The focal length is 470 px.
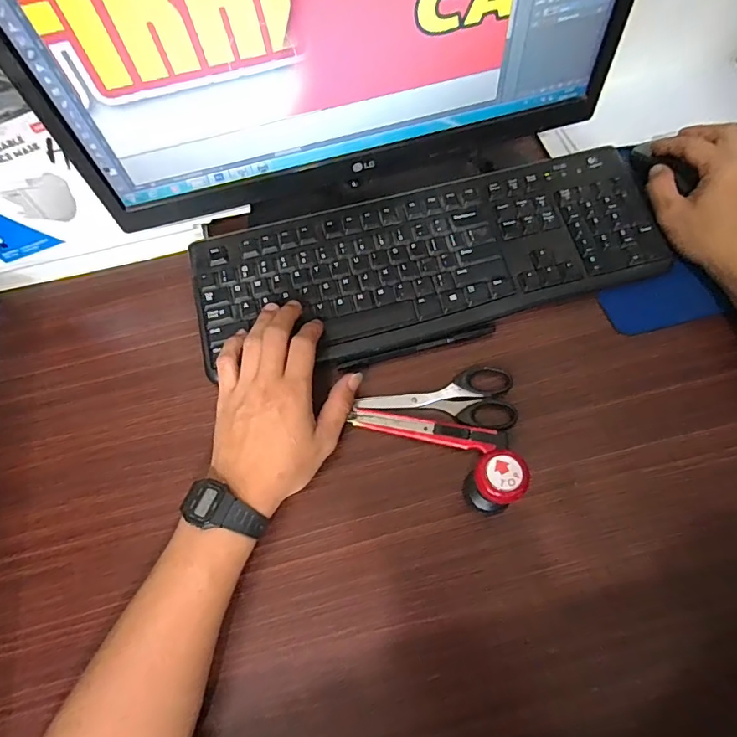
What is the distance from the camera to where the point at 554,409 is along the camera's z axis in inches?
16.94

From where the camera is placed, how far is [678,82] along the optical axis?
0.567 metres

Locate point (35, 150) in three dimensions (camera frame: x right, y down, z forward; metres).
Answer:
(-0.262, -0.172, 0.369)

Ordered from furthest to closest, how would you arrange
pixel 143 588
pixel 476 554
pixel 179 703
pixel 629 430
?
1. pixel 629 430
2. pixel 476 554
3. pixel 143 588
4. pixel 179 703

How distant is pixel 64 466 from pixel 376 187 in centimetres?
39.7

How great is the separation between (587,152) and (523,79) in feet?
0.437

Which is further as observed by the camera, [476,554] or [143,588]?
[476,554]

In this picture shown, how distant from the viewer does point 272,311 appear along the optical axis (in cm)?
40.3

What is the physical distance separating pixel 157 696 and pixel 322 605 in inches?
4.55

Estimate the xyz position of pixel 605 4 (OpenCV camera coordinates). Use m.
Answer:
(0.177, -0.271, 0.350)

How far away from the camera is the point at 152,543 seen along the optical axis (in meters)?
0.378

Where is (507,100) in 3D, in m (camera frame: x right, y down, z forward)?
(0.118, -0.227, 0.397)

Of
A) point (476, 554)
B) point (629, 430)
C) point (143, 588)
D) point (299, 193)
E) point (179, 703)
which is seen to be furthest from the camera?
point (299, 193)

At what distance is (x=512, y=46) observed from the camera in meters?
0.360

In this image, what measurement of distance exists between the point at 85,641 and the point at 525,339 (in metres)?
0.434

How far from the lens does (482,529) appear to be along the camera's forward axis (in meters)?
0.368

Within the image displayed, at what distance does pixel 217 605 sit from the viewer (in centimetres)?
32.0

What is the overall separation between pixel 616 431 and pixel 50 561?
0.486 meters

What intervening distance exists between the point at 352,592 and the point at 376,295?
0.821 feet

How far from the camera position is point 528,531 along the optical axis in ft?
1.206

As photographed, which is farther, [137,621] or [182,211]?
[182,211]

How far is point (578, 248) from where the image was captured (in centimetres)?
44.1

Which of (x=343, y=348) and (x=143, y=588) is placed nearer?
(x=143, y=588)
